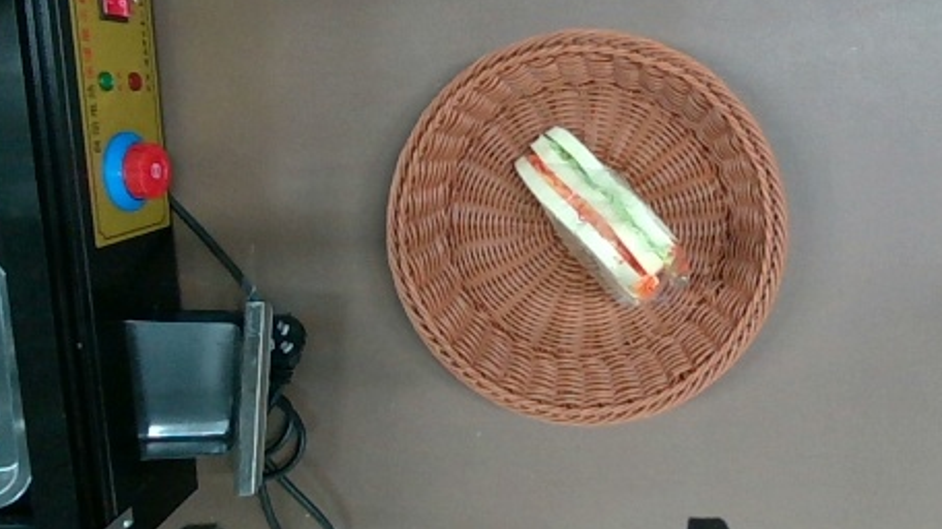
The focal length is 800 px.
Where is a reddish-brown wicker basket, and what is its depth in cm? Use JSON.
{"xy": [503, 304], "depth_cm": 63.8}
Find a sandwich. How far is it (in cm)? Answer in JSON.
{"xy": [598, 213], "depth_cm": 54.1}
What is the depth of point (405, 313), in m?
0.656
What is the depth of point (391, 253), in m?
0.593
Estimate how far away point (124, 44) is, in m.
0.577
